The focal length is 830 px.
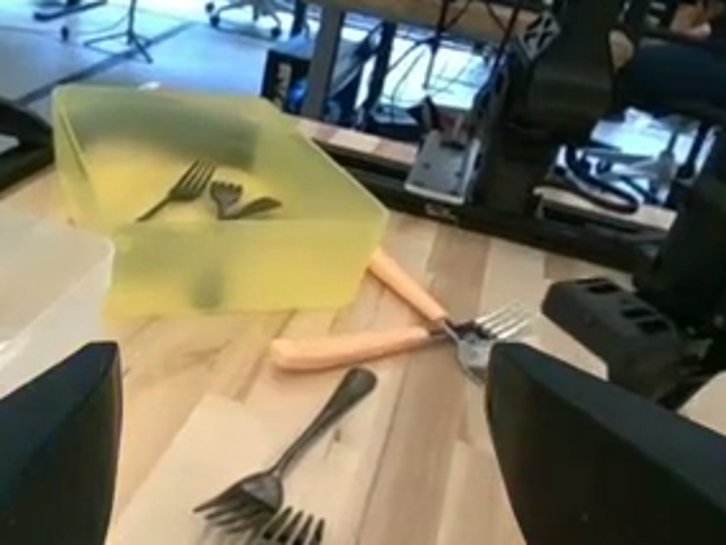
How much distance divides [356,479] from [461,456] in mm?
65

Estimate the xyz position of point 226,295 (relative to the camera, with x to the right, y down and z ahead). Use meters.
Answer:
(-0.086, 0.014, 0.510)

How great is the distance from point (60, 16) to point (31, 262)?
4.12 metres

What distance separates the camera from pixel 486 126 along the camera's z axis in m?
0.70

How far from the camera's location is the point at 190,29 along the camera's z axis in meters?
4.32

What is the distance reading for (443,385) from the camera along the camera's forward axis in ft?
1.64

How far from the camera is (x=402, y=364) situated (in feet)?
1.67

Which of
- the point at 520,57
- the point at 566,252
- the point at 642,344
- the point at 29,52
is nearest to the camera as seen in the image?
the point at 642,344

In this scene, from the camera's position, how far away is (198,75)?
11.884 feet

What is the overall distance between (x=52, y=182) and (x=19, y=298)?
0.21m

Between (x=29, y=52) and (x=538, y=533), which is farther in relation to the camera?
(x=29, y=52)

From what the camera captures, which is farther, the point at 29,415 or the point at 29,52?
the point at 29,52

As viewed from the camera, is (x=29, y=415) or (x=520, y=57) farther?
(x=520, y=57)

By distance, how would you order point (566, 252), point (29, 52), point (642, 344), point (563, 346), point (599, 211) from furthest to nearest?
1. point (29, 52)
2. point (599, 211)
3. point (566, 252)
4. point (563, 346)
5. point (642, 344)

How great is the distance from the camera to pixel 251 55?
161.54 inches

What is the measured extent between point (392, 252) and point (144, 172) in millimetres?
214

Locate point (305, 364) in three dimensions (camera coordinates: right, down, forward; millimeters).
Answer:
(-34, 52, 478)

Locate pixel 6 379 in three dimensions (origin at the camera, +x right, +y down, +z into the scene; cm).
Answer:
(-15.5, 4.7, 34.3)

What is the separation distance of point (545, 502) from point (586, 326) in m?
0.31

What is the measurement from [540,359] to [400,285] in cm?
47.1

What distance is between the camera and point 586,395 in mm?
93

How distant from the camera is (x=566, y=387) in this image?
9.5cm

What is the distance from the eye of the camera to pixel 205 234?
0.48m
